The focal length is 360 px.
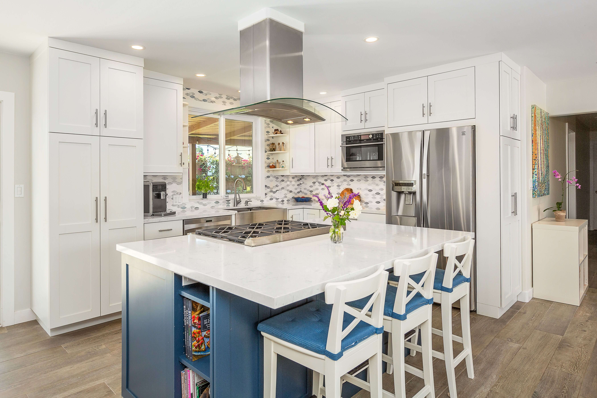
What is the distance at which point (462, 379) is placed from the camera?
233cm

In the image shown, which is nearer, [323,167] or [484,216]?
[484,216]

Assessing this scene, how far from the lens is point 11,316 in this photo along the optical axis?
3.32 meters

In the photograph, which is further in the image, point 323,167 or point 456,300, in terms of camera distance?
point 323,167

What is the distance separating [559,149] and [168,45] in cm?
530

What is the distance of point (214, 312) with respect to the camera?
59.3 inches

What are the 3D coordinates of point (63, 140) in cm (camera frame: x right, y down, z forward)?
(-196, -49, 300)

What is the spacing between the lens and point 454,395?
81.9 inches

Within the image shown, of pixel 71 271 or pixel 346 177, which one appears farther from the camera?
pixel 346 177

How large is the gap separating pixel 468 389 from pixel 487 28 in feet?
8.54

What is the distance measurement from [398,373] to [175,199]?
345 cm

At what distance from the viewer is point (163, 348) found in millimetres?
1801

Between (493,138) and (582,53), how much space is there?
1120 millimetres

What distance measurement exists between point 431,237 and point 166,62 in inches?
117

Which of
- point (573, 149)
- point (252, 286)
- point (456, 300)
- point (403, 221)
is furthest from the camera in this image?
point (573, 149)

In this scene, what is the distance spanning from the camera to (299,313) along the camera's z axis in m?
1.73

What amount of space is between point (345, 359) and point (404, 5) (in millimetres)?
2255

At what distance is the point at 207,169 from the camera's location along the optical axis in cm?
488

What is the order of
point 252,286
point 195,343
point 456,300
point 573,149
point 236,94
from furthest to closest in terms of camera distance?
1. point 573,149
2. point 236,94
3. point 456,300
4. point 195,343
5. point 252,286

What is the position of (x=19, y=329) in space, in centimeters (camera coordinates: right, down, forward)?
(-250, 117, 321)

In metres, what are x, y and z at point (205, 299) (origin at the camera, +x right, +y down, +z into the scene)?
(-0.42, 0.46, 1.64)

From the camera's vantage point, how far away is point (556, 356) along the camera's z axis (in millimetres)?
2643

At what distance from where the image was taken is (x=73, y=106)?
10.0 ft
